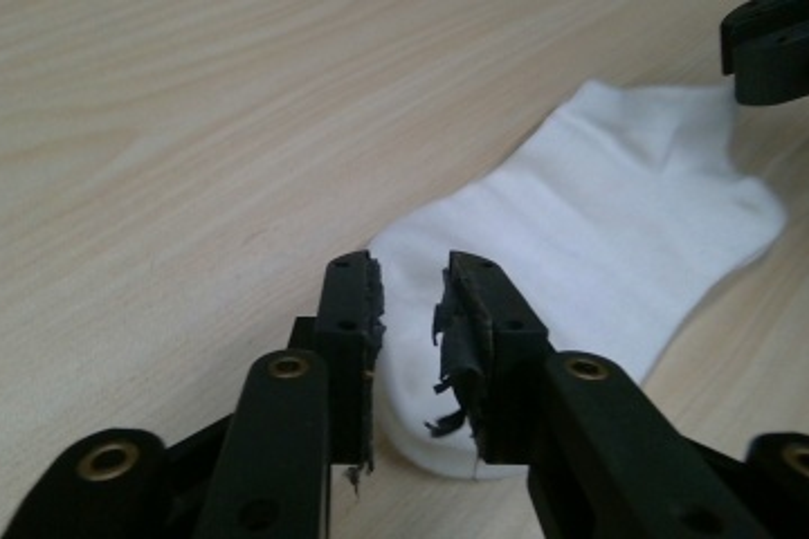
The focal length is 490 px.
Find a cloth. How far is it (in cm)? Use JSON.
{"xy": [614, 216], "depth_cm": 18.7}
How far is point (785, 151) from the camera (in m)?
0.228
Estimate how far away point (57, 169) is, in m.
0.156
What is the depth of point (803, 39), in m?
0.156
